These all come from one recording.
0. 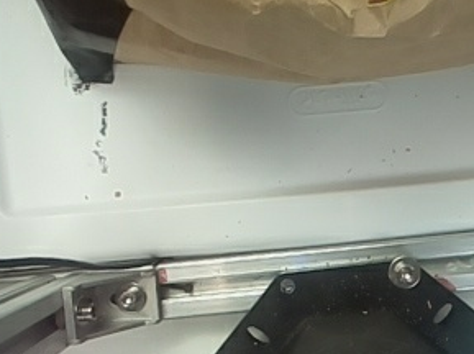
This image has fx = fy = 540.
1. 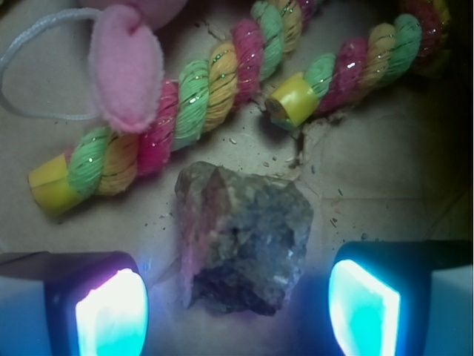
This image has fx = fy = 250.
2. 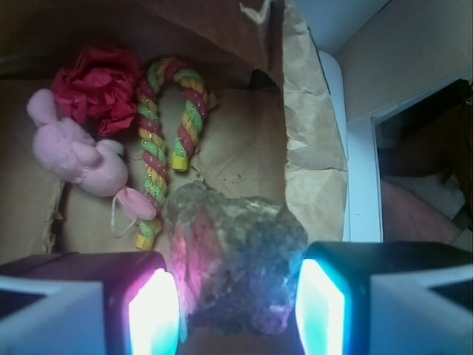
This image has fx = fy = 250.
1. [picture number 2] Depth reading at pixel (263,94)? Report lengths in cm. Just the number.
20.4
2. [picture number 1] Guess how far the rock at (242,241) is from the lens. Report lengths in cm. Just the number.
4.7
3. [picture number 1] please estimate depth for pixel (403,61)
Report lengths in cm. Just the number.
6.6
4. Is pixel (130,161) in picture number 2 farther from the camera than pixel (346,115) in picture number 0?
Nope
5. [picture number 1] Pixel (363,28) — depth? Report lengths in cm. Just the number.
9.1
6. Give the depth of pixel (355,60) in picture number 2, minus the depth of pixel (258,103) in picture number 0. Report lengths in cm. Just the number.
-8.9
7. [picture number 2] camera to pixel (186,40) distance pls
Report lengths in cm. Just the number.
17.7
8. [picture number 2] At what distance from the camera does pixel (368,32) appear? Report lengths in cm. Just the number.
19.3
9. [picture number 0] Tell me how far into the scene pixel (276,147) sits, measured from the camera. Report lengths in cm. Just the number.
30.0
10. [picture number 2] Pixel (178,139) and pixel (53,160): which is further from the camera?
pixel (178,139)
